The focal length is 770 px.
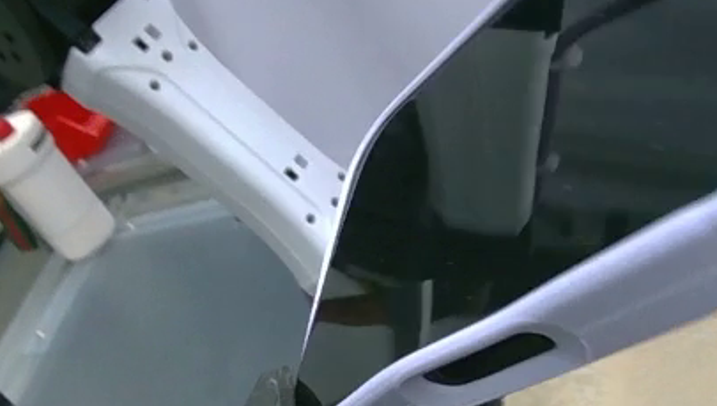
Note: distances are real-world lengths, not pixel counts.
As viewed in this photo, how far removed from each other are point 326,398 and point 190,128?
319mm

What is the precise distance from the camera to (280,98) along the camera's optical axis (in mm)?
782

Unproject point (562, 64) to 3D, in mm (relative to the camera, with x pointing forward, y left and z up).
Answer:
(118, -30, 20)

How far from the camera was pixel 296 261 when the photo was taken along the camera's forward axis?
0.448m

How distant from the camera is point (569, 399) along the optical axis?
500mm

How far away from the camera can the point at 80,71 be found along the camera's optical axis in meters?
0.407

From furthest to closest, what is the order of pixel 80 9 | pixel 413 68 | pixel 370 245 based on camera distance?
pixel 413 68 > pixel 80 9 > pixel 370 245

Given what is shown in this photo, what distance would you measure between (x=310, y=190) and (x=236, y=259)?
1.163 feet

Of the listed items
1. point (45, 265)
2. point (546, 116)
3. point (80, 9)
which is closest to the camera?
point (546, 116)

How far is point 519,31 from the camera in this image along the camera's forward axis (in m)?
0.131

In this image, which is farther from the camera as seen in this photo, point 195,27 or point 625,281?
point 195,27

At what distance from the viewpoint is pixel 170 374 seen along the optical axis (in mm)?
681

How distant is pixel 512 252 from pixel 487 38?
1.89 inches

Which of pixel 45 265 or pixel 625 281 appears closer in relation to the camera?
pixel 625 281

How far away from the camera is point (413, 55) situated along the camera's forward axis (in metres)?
0.719

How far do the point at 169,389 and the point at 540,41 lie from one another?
605 millimetres

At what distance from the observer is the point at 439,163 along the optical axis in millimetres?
131

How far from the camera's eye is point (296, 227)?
0.433m

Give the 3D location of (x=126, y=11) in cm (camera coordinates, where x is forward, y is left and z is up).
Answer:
(41.8, 12.2, 9.9)

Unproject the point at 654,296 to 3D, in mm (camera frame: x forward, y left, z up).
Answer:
(83, -32, -10)

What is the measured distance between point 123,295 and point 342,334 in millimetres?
731

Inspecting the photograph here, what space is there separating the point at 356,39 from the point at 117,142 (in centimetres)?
62.3

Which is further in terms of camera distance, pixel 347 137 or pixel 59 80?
pixel 347 137
